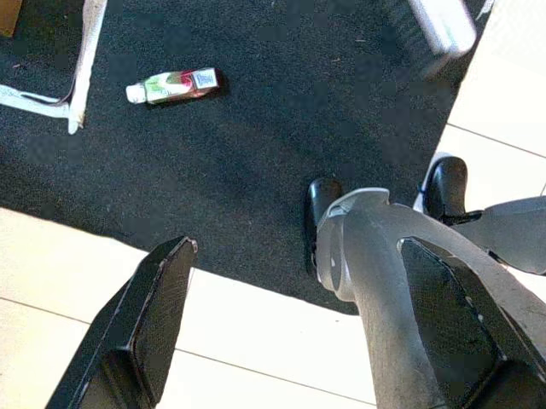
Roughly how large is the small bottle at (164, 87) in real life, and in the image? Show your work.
Physical size ≈ 16.2 cm
Edge pixels: (126, 93), (217, 79)
Apparent size = √((217 − 126)² + (93 − 79)²) = 92 px
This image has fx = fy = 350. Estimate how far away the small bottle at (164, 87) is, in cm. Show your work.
Depth = focal length × physical size / apparent size = 350 × 16.2 / 92 = 61.6 cm
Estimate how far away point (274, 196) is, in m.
0.639
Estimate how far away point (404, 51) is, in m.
0.610
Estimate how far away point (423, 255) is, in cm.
9.9
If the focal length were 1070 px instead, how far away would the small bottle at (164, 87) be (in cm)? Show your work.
Depth = focal length × physical size / apparent size = 1070 × 16.2 / 92 = 188.4 cm
